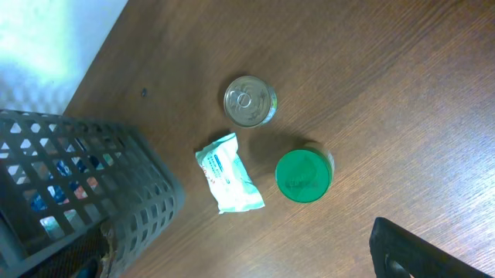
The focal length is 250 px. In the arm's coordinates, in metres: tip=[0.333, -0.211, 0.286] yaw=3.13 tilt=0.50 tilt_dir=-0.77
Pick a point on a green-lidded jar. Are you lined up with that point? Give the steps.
Green-lidded jar: at (305, 169)
Going straight down, the gripper lands at: (314, 152)
Offset right in the image ≈ -0.010 m
Offset up in the image ≈ -0.020 m
Image right, in the arm's axes = (cos(yaw), sin(yaw)) = (cos(3.13), sin(3.13)) = (-1.000, 0.012)
Image up, in the arm's axes = (-sin(yaw), cos(yaw)) = (-0.012, -1.000)
Move = offset right × image right + offset up × image up = -0.010 × (-1.000, 0.012) + (-0.020) × (-0.012, -1.000) = (0.010, 0.020) m
Goal = tip + move = (0.333, -0.211) + (0.010, 0.020) = (0.343, -0.191) m
Length of the move = √(0.010² + 0.020²) = 0.022 m
Lined up (within 0.02 m)? 0.022 ≥ 0.02, so no
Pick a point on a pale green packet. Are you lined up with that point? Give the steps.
Pale green packet: at (233, 188)
Going straight down, the gripper lands at: (314, 152)
Offset right in the image ≈ -0.123 m
Offset up in the image ≈ -0.069 m
Image right, in the arm's axes = (cos(yaw), sin(yaw)) = (cos(3.13), sin(3.13)) = (-1.000, 0.012)
Image up, in the arm's axes = (-sin(yaw), cos(yaw)) = (-0.012, -1.000)
Move = offset right × image right + offset up × image up = -0.123 × (-1.000, 0.012) + (-0.069) × (-0.012, -1.000) = (0.124, 0.068) m
Goal = tip + move = (0.333, -0.211) + (0.124, 0.068) = (0.457, -0.143) m
Length of the move = √(0.124² + 0.068²) = 0.141 m
Lined up (within 0.02 m)? 0.141 ≥ 0.02, so no
